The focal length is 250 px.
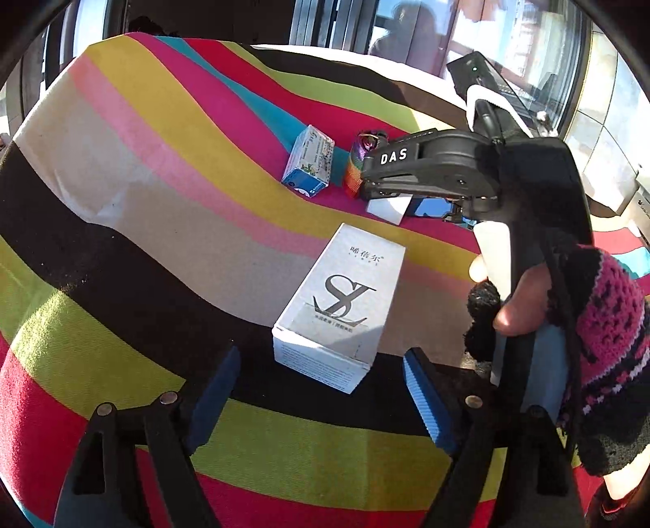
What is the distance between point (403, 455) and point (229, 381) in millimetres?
89

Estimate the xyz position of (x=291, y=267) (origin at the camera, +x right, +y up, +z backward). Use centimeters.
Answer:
(-1.9, 0.8, -16.3)

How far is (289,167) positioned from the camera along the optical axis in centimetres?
20.5

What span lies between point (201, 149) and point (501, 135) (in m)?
0.19

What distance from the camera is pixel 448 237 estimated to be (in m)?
0.22

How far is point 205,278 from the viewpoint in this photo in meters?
0.13

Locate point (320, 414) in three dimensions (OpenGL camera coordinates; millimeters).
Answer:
(0, -63, -106)

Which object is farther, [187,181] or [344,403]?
[187,181]

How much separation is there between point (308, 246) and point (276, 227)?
0.03 meters

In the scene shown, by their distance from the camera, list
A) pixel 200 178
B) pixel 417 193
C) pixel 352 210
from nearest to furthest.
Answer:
pixel 417 193 < pixel 200 178 < pixel 352 210

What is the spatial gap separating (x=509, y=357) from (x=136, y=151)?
0.806ft

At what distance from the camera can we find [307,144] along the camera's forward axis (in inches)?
8.11

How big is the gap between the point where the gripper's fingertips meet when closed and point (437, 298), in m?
0.09

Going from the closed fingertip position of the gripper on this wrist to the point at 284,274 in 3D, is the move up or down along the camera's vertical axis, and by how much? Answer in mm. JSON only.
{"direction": "up", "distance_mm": 38}

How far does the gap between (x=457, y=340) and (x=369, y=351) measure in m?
0.09

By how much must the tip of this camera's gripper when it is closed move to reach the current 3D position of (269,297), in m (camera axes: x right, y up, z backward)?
(-0.030, 0.025, -0.014)

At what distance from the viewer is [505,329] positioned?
0.09 metres

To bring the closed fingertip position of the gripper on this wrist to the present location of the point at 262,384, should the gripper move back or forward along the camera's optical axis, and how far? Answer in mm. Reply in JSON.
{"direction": "back", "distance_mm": 19}

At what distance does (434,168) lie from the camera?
0.10 meters

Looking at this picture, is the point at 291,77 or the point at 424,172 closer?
the point at 424,172

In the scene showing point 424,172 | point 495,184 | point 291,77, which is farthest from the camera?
point 291,77

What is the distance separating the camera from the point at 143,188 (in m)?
0.12

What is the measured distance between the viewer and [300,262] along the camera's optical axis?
167mm

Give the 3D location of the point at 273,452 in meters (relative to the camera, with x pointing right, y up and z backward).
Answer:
(-0.021, -0.076, -0.091)

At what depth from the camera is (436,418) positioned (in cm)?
7.1

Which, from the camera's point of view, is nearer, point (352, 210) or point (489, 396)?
point (489, 396)
